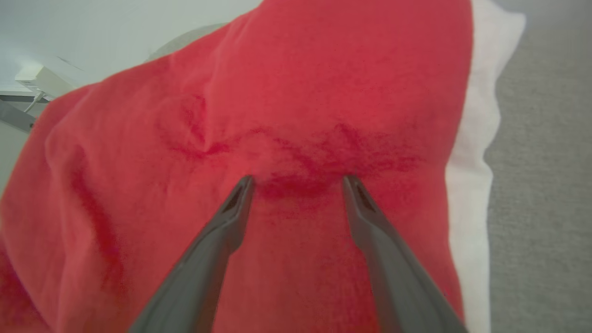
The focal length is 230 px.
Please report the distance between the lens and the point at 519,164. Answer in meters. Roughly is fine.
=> 0.11 meters
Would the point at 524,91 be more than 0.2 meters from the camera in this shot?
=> no
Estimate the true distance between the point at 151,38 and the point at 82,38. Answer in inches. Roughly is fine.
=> 6 inches
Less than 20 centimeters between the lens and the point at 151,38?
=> no
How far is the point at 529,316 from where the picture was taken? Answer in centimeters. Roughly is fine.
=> 8 centimeters
